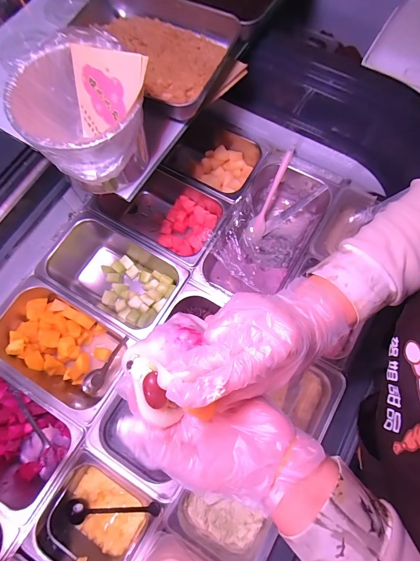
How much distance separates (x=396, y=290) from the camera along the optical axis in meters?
0.289

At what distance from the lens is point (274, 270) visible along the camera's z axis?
61.7cm

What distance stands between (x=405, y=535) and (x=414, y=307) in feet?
0.621

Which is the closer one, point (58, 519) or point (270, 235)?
point (58, 519)

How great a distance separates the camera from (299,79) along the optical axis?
0.551m

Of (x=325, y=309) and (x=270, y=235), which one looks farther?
(x=270, y=235)

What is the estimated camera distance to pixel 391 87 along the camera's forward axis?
508mm

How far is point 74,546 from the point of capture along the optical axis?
1.601 ft

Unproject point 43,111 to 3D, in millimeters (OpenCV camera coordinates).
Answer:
(-212, -215, 389)

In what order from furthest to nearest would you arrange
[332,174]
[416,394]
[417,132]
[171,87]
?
1. [332,174]
2. [417,132]
3. [171,87]
4. [416,394]

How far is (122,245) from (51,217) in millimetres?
144

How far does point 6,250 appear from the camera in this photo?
56.8cm

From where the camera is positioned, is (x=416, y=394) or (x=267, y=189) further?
(x=267, y=189)

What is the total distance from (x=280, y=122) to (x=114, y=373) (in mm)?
603

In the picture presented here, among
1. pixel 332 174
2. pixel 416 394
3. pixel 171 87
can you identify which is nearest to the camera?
pixel 416 394

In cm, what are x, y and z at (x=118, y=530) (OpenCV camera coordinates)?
(-15.9, 43.6, 51.0)

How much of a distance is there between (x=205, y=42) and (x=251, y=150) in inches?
9.06

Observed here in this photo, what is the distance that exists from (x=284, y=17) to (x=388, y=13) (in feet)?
0.733

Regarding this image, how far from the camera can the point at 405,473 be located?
24.7cm

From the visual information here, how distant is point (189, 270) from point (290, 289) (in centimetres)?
29.8

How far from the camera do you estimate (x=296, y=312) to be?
26.1cm

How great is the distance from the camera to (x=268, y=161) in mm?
645

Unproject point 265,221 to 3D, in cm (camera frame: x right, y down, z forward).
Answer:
(12.7, -13.3, 68.5)
